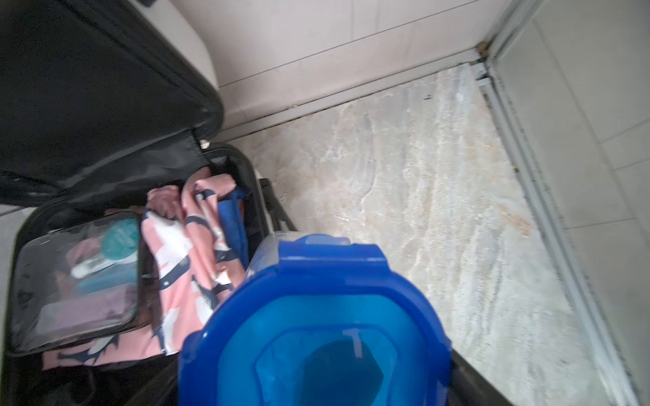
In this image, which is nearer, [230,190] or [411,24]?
[230,190]

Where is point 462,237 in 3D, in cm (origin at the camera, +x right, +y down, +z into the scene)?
(22.9, 2.9, 35.0)

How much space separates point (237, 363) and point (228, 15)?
35.7 centimetres

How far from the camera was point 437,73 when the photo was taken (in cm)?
39.7

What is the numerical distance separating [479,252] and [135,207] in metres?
0.552

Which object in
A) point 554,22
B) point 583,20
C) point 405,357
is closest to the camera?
point 405,357

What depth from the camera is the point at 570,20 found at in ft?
0.984

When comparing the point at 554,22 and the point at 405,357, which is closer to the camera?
the point at 405,357

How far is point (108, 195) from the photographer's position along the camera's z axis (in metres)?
0.345

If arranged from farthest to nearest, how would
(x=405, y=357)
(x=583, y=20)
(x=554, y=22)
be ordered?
1. (x=554, y=22)
2. (x=583, y=20)
3. (x=405, y=357)

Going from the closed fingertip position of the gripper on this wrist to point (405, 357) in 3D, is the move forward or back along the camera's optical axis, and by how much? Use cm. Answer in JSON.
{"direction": "back", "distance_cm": 2.8}

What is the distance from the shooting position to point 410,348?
6.6 centimetres

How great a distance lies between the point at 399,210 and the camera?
36.9cm

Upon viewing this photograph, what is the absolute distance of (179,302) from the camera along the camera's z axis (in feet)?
0.975

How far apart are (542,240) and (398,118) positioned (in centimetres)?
27.6

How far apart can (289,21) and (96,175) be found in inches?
13.53

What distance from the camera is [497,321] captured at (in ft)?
1.069

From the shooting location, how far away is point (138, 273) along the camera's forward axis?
29.3 centimetres

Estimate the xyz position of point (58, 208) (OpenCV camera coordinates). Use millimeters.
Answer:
(-389, -16, 348)

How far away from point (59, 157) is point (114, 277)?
6.83 inches

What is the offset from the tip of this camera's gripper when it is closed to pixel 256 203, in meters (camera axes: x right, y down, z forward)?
(-0.072, -0.068, 0.199)

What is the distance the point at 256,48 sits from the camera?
0.328 meters

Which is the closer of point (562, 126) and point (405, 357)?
point (405, 357)

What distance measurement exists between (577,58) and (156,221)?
22.98 inches

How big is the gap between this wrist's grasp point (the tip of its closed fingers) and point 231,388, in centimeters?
3.8

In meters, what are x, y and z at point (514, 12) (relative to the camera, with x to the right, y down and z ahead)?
(0.300, -0.287, 0.341)

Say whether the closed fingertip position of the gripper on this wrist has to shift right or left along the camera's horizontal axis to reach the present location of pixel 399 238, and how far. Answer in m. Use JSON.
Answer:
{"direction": "right", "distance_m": 0.138}
